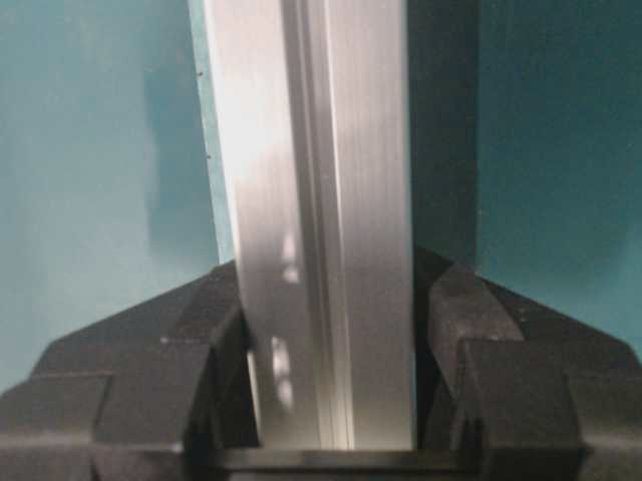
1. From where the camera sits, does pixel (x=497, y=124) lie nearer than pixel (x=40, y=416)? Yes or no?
No
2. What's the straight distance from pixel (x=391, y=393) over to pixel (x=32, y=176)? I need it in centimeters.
approx 10.5 centimeters
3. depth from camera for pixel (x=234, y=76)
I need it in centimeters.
The depth is 10.3 centimeters.
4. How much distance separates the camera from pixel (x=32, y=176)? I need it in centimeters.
Estimated at 16.2 centimeters.
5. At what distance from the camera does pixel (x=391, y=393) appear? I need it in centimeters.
About 11.9 centimeters.
